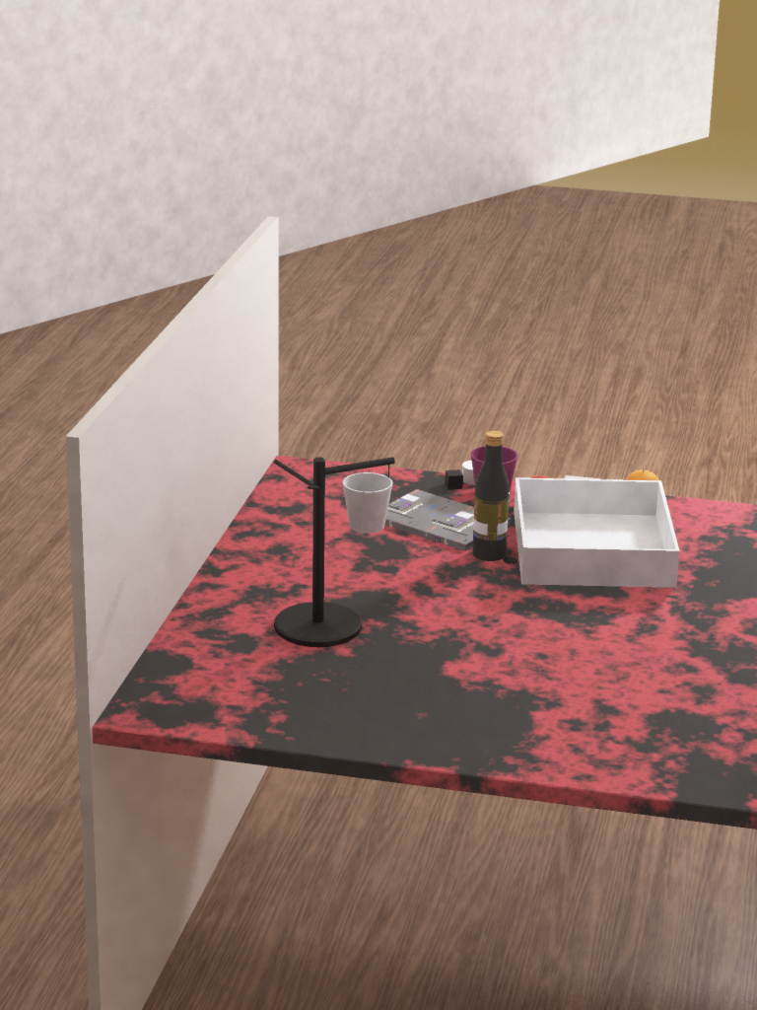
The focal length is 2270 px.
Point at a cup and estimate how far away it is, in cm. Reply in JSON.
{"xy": [367, 501], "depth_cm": 367.5}
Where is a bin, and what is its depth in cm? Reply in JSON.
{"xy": [594, 533], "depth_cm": 413.9}
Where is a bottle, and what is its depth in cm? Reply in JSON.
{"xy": [491, 503], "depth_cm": 398.3}
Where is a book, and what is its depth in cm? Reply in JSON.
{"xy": [434, 519], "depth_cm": 415.9}
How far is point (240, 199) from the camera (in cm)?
756.0
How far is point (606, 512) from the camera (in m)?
4.215
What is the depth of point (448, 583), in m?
3.944
